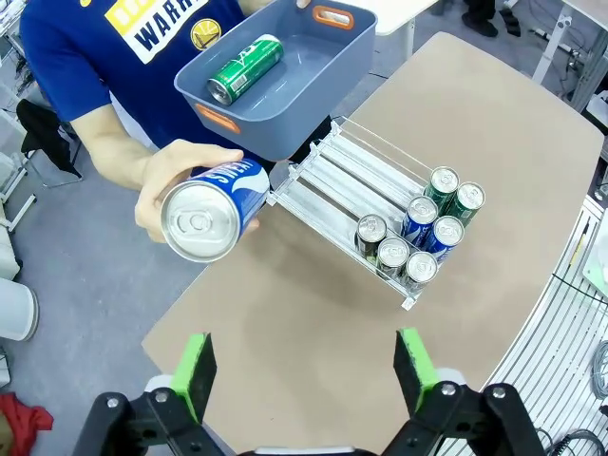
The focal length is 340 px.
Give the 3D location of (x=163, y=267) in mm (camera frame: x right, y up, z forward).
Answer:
(-755, -196, 1718)

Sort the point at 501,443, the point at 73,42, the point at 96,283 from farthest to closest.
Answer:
the point at 96,283 > the point at 73,42 > the point at 501,443

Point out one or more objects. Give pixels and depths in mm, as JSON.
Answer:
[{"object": "green can", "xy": [245, 69], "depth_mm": 490}]

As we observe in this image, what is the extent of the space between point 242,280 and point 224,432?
32.3 centimetres

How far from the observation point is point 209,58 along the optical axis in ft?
1.564

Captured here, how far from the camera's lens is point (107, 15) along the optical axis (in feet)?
1.340

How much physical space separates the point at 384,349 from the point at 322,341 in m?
0.120

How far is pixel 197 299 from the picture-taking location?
0.703m

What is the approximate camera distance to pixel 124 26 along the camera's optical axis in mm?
440

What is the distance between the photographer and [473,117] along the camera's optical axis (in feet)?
2.452

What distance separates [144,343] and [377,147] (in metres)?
0.693

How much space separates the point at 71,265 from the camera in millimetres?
1798

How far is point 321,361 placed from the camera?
622 millimetres

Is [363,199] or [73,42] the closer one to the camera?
[73,42]

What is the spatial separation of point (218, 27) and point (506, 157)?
693mm

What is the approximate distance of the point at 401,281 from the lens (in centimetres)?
60.9

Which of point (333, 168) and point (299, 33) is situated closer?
point (299, 33)

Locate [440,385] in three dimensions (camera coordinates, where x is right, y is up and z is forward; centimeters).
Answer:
(4.8, -5.5, 10.8)
